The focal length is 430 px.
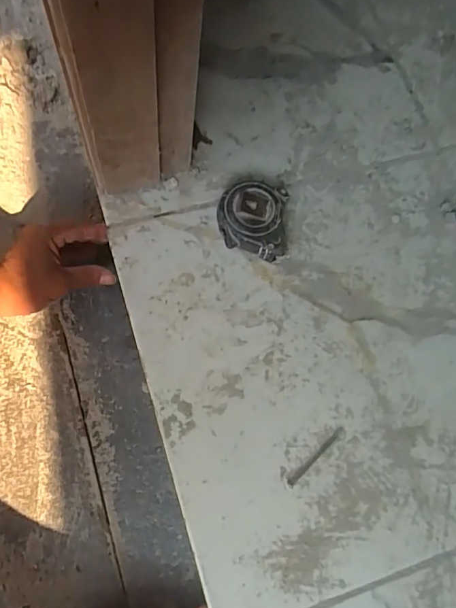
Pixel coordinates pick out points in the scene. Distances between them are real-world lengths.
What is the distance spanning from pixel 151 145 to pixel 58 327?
0.216 m

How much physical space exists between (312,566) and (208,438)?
5.74 inches

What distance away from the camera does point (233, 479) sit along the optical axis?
0.399 meters

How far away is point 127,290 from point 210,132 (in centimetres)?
20.6

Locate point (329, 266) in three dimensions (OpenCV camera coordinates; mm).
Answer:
(107, -39, 474)

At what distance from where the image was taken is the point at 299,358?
44.1 cm

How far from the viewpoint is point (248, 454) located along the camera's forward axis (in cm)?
40.8

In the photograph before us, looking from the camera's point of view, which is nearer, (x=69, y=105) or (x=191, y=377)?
(x=191, y=377)

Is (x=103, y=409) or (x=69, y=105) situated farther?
(x=69, y=105)

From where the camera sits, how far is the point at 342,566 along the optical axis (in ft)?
1.288

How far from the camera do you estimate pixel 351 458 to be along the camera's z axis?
16.56 inches

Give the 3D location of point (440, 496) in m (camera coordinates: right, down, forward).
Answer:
(0.203, 0.186, 0.424)

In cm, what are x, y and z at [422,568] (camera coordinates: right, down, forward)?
(17.8, 24.5, 40.3)

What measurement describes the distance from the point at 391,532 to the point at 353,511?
0.133 ft

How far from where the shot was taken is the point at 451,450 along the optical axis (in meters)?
0.438

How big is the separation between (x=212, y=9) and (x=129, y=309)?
385 millimetres

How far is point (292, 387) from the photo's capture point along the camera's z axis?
43.1cm

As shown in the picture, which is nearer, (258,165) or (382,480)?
(382,480)

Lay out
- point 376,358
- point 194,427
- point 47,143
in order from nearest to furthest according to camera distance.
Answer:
point 194,427, point 376,358, point 47,143

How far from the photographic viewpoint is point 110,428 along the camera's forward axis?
1.447 feet

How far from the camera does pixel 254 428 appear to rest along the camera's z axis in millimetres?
415

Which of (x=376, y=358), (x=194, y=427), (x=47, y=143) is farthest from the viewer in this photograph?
(x=47, y=143)

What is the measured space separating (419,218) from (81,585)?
52.1cm
